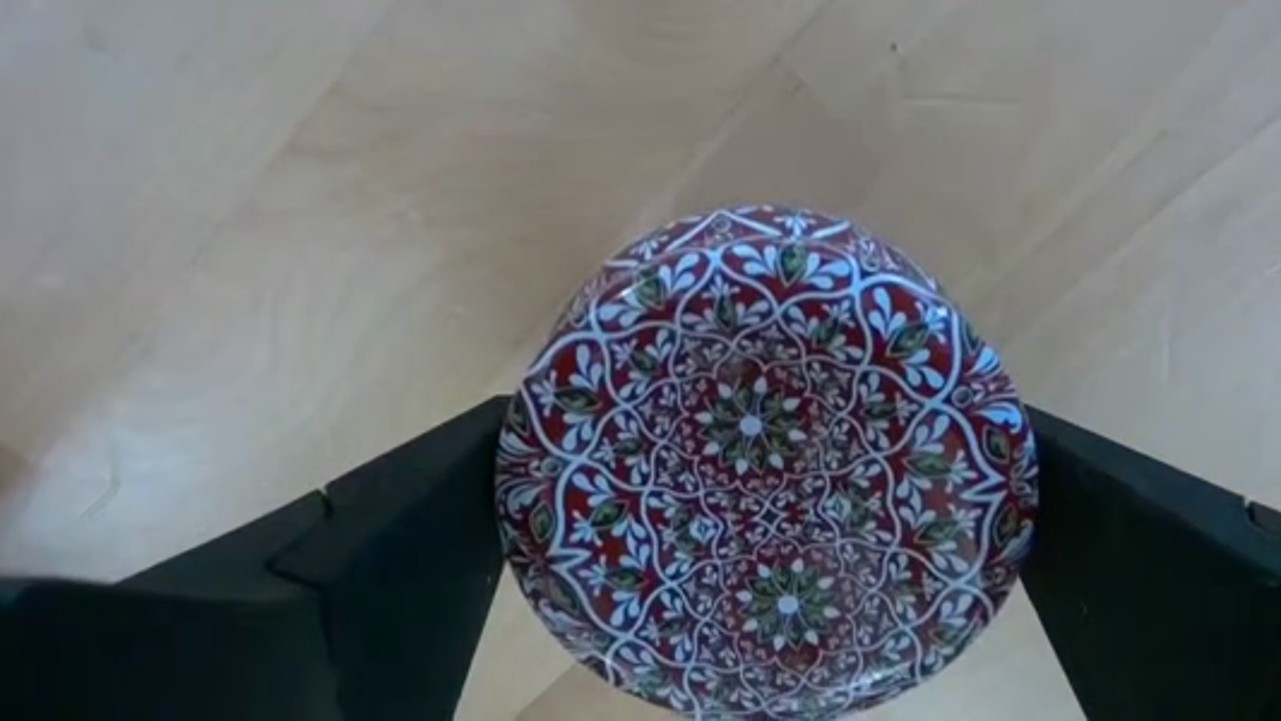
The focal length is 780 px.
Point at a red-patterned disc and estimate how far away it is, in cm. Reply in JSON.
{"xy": [765, 457], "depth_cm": 8.7}
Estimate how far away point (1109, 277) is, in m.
0.117
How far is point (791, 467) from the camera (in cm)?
8.7
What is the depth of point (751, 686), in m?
0.094
